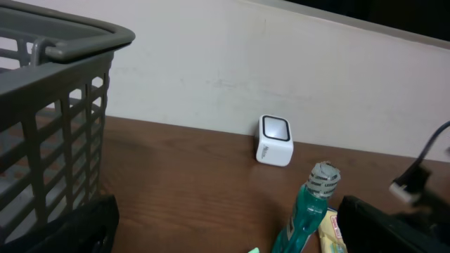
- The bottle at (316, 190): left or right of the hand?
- Right.
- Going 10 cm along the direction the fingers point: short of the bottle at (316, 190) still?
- Yes.
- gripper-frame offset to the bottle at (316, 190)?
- Right: 10.9 cm; down: 11.9 cm; forward: 14.4 cm.
